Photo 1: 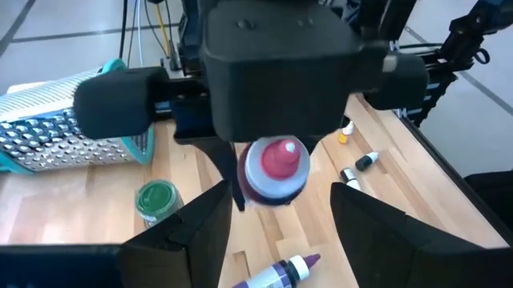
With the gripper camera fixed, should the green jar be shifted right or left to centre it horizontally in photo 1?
right
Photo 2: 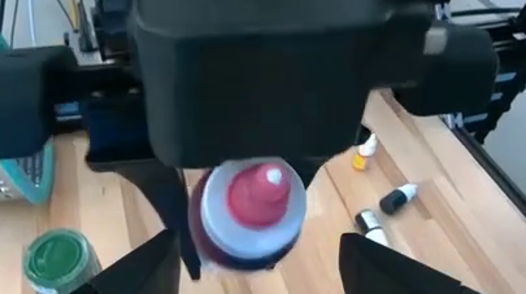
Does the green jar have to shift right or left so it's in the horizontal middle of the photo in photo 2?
right
